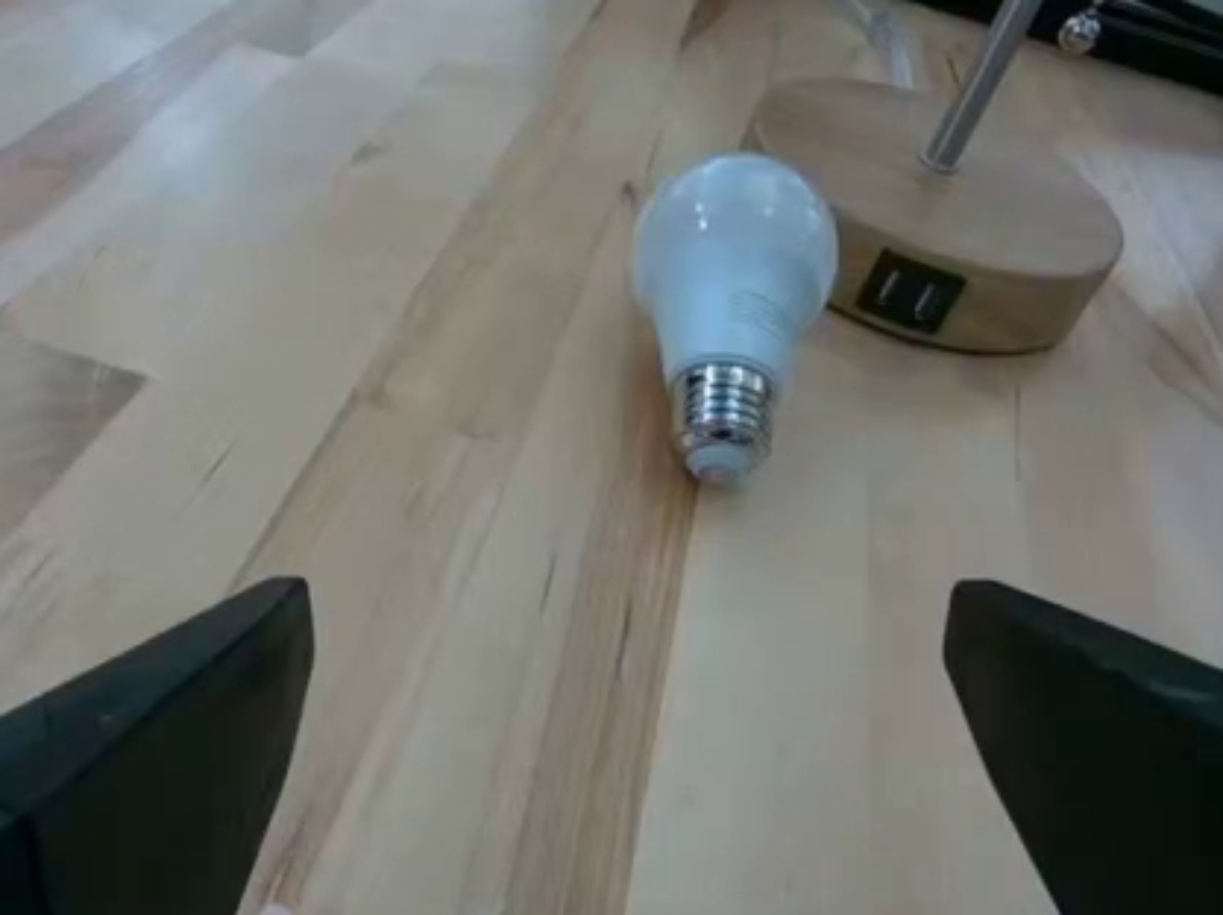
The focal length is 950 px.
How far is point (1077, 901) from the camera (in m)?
0.085
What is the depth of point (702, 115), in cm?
41.4
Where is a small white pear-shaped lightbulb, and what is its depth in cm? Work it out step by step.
Pixel: (734, 283)
Edge pixels: (649, 318), (813, 318)
Size in the image = 813 − 649 = 164 px
Real size ≈ 4.4 cm
Distance = focal length × real size / size in the image = 950 × 4.4 / 164 = 25.5 cm
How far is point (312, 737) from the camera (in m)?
0.180
